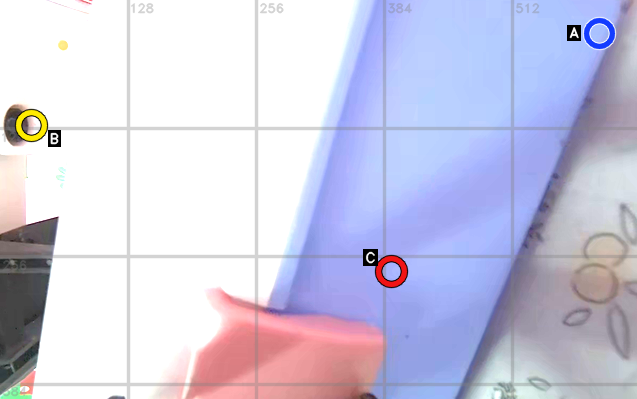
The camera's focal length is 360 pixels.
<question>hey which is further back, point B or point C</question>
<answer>Point B.</answer>
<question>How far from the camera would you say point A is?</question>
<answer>Around 106 millimetres.</answer>
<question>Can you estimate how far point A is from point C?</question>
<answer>Around 74 millimetres.</answer>
